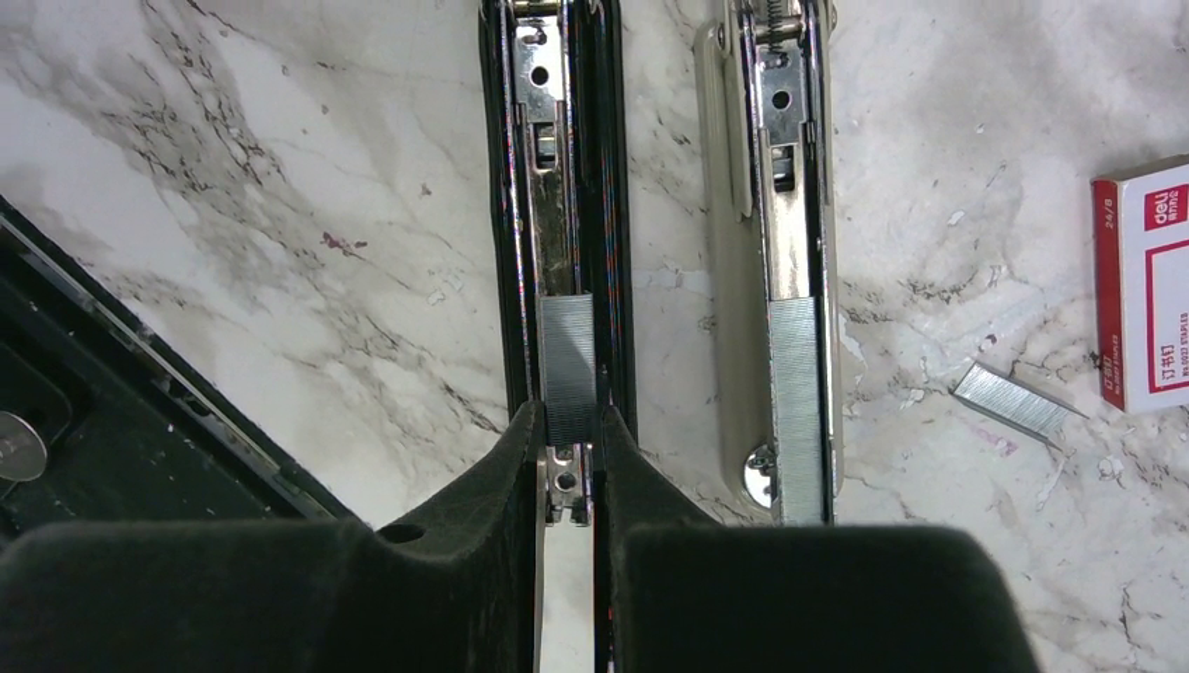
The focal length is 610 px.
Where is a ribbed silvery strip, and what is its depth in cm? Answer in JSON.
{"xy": [567, 311], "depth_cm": 14.0}
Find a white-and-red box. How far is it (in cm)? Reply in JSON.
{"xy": [1142, 195], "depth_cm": 15.4}
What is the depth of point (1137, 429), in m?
0.19
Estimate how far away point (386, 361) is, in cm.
20.2
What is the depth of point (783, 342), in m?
0.16
